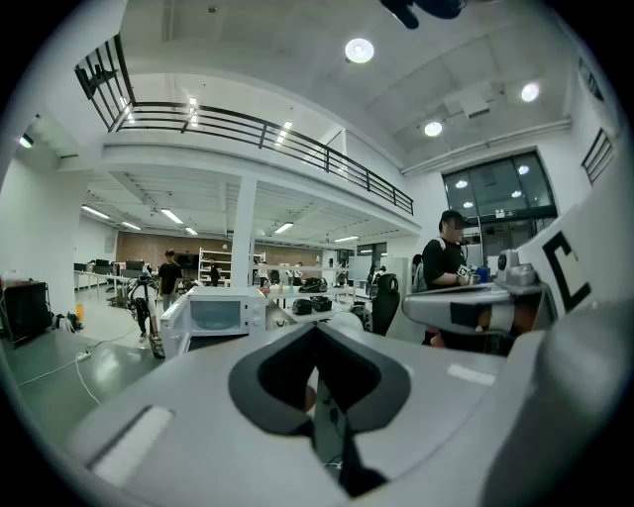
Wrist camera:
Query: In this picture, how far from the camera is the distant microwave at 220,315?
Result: Roughly 0.78m from the viewpoint.
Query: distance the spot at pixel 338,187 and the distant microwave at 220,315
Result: Approximately 2.52m.
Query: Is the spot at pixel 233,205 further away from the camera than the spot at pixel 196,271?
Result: No
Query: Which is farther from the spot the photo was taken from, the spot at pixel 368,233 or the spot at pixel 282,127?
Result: The spot at pixel 368,233 sits farther back.
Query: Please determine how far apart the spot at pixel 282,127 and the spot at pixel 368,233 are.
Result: ~4.61m
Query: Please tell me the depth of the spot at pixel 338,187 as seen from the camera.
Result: Close to 2.52m.
